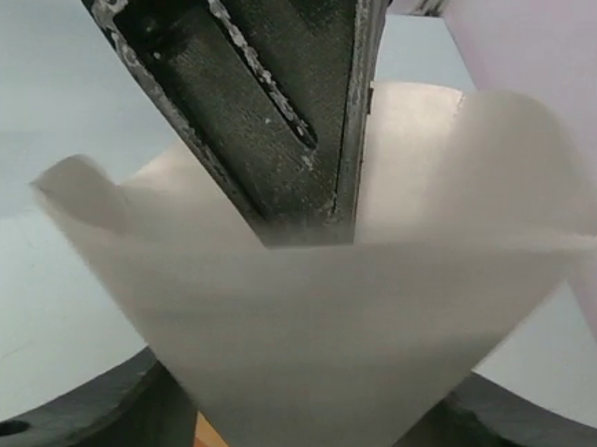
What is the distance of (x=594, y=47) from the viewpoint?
2.150ft

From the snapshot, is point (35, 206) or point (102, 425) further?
point (35, 206)

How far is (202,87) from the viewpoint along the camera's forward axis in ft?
0.430

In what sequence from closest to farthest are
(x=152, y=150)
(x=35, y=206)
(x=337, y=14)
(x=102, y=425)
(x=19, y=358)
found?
(x=102, y=425)
(x=337, y=14)
(x=19, y=358)
(x=35, y=206)
(x=152, y=150)

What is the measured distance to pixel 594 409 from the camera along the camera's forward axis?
612mm

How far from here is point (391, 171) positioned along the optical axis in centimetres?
14.0

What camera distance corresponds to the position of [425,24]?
858 mm

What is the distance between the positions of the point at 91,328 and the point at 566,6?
26.26 inches

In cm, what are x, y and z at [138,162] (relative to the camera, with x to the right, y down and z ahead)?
(-16.9, -6.3, 57.3)

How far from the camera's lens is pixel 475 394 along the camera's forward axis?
0.089 metres

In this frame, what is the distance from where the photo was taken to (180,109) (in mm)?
128

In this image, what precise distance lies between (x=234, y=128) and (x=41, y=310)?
1.356 ft

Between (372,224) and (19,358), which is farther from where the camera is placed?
(19,358)

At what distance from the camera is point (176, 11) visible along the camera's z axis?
0.426 feet

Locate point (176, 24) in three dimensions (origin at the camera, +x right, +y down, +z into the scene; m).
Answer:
(-0.029, -0.047, 0.131)

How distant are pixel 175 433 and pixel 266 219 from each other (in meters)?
0.053

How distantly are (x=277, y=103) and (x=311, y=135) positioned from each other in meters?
0.011

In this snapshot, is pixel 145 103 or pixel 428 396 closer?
pixel 428 396

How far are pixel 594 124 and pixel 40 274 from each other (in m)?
0.641

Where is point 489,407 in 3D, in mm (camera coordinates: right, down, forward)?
(30, 29, 82)

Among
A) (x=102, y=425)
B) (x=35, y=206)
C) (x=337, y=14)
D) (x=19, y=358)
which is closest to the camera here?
(x=102, y=425)

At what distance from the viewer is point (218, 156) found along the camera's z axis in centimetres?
13.1
